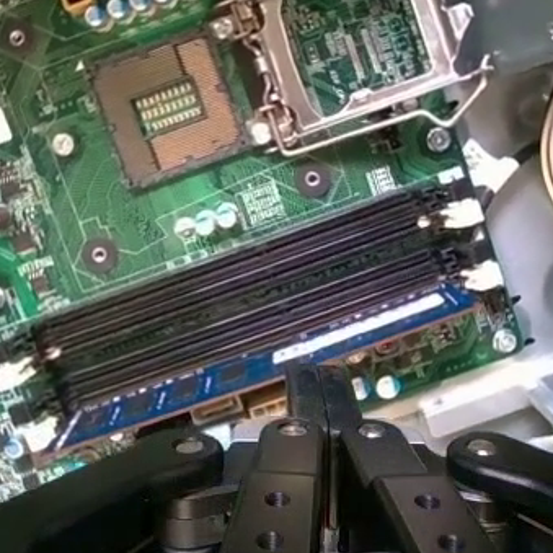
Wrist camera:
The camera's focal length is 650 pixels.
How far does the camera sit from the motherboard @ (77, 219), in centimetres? The depth is 21.2 centimetres.
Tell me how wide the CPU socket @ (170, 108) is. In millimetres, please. About 39 millimetres across.
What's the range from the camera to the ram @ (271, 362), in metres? Maybe 0.195 metres.
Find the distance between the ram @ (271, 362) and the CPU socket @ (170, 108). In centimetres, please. Best guess: 8.6 centimetres.
